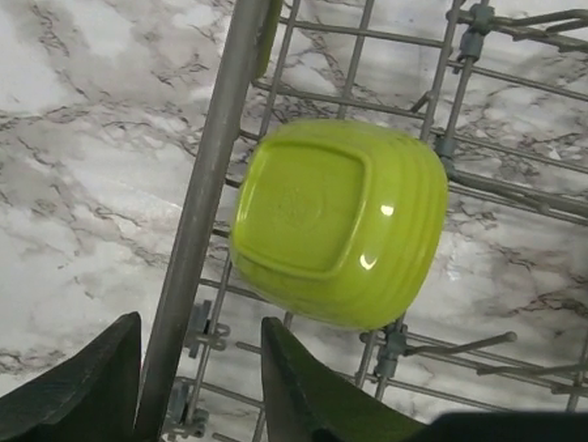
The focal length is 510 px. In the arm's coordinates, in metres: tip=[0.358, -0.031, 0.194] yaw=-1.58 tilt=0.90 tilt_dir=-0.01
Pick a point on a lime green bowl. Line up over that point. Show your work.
Lime green bowl: pixel (337, 226)
Going straight down, the gripper lands at: (213, 298)
Gap right in the image ≈ 0.055 m
Gap up in the image ≈ 0.036 m
Image right, in the arm's axes = (cos(yaw), sin(yaw)) = (cos(-1.58), sin(-1.58)) = (-0.009, -1.000)
Image up, in the arm's axes = (-sin(yaw), cos(yaw)) = (1.000, -0.009)
Move = gap right × image right + gap up × image up = 0.055 × (-0.009, -1.000) + 0.036 × (1.000, -0.009) = (0.036, -0.055) m
New position = tip + move = (0.358, -0.031) + (0.036, -0.055) = (0.394, -0.086) m
Distance to move = √(0.036² + (-0.055)²) = 0.066 m
Lined up to begin with (within 0.02 m)? 0.066 ≥ 0.02, so no
